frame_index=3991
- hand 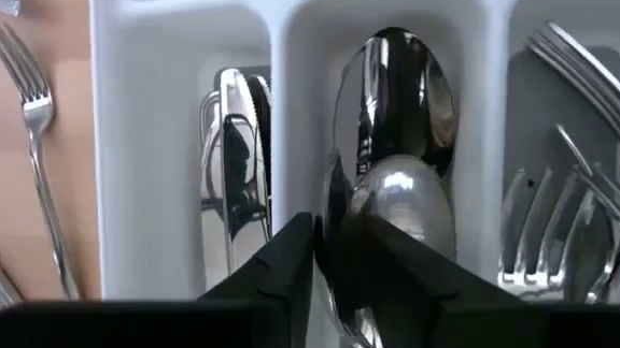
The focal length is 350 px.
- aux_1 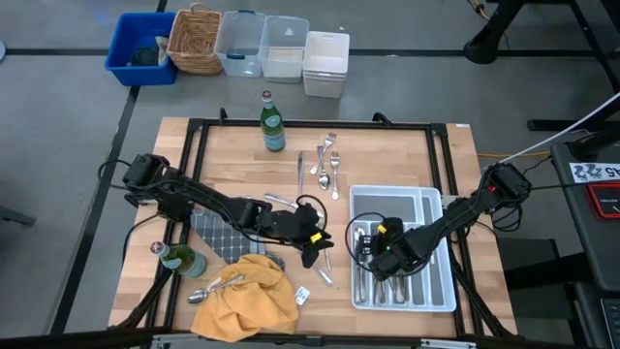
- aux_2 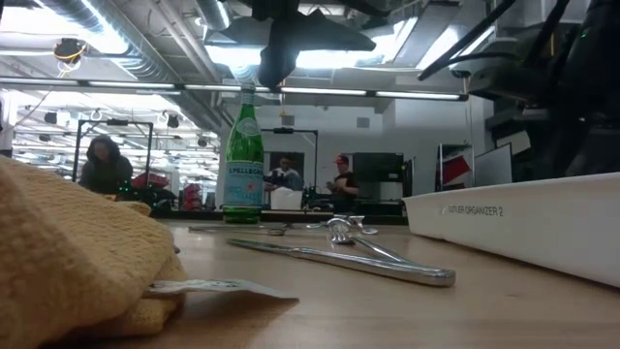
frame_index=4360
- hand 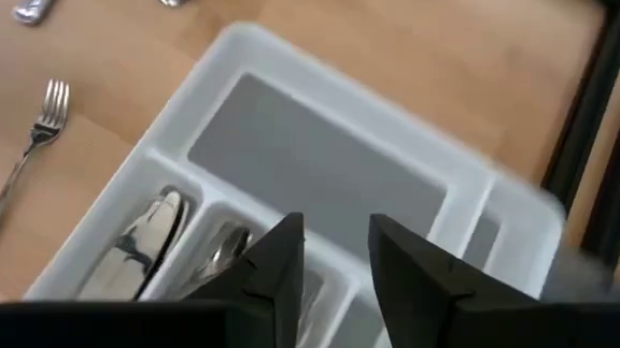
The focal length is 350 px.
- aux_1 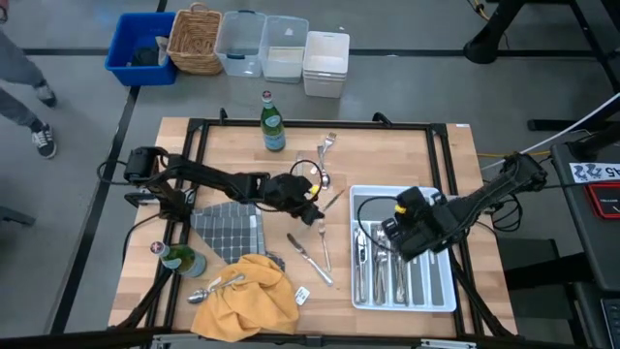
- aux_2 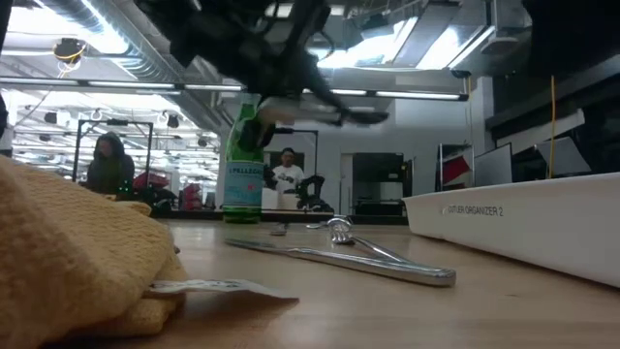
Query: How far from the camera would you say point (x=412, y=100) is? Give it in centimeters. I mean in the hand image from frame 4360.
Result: Roughly 32.9 centimeters.
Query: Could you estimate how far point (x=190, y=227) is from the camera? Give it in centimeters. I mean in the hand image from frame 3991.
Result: Looks like 14.7 centimeters.
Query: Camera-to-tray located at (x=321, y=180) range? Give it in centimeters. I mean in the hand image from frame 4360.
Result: Looks like 29.9 centimeters.
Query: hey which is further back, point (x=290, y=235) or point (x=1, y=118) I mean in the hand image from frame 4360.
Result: Point (x=1, y=118) sits farther back.
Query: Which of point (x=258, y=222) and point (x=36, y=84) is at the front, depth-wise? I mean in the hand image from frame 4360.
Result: Point (x=258, y=222) is in front.
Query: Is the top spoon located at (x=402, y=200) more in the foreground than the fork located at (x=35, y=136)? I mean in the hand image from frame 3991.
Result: Yep
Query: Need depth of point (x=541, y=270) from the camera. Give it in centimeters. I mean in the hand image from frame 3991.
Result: Approximately 12.4 centimeters.
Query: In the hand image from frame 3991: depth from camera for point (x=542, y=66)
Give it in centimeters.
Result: Depth: 11.9 centimeters.
